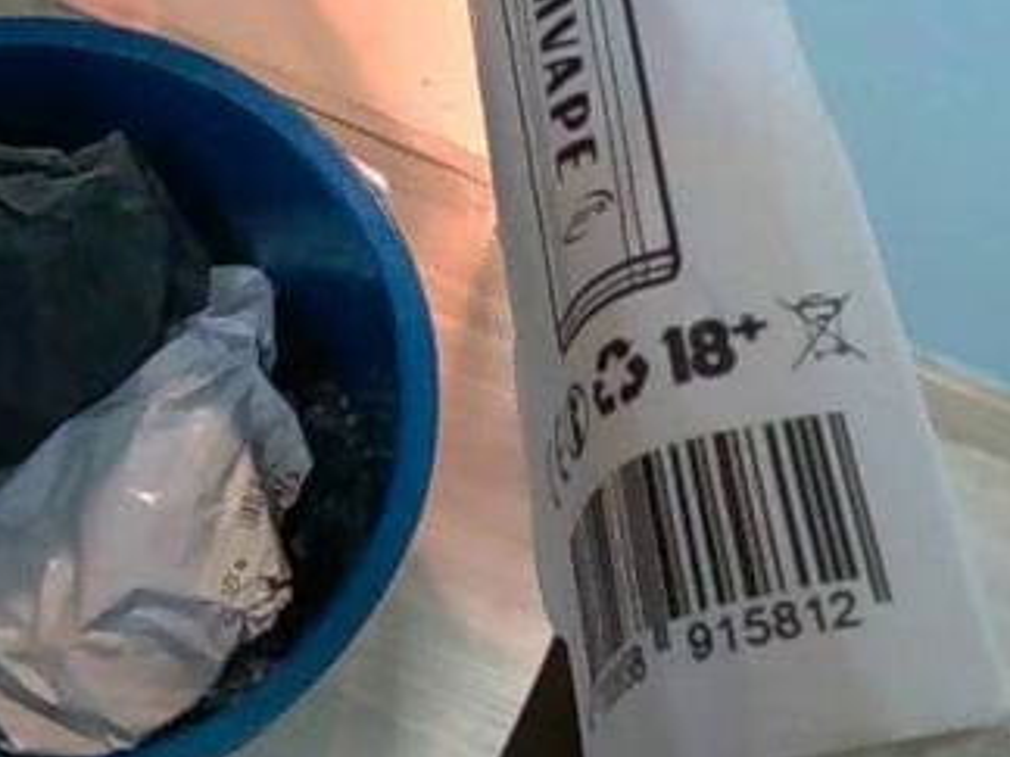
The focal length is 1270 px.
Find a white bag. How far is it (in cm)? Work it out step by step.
Position in the image: (120, 568)
Endpoints: (53, 436), (217, 678)
Size in the image = sqrt((217 - 53)^2 + (678 - 436)^2) = 292 px
True size ≈ 13.3 cm
Depth = focal length * true size / size in the image = 1270 * 13.3 / 292 = 57.8 cm
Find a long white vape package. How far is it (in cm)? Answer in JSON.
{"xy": [759, 587], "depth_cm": 6.2}
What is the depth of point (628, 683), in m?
0.065
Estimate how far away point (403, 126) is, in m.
0.814
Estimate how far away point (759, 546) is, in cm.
6.3
